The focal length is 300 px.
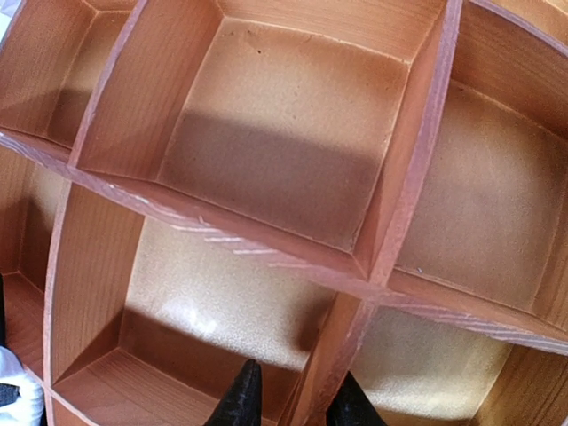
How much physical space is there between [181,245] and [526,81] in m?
0.146

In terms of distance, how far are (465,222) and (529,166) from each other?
0.040m

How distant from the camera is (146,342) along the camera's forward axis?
121 mm

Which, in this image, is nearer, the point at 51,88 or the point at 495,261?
the point at 495,261

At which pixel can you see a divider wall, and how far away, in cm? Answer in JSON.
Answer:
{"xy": [330, 373], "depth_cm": 6.4}

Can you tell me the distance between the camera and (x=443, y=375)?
10.4 centimetres

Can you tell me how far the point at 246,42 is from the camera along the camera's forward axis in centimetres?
11.4

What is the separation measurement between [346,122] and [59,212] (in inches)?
4.06

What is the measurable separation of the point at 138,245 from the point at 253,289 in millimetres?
55

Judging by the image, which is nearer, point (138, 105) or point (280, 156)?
point (138, 105)

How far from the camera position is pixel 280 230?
0.361 ft

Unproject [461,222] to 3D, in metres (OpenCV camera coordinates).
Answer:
(0.066, 0.004, 0.102)

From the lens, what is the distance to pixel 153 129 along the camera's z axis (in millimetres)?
102

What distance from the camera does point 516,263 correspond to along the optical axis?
0.098 metres

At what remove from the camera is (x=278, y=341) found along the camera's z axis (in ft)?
0.373

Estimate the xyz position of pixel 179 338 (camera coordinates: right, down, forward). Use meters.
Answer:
(-0.048, 0.056, 0.119)

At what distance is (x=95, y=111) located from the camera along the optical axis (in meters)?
0.071

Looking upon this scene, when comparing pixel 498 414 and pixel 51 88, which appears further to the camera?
pixel 51 88
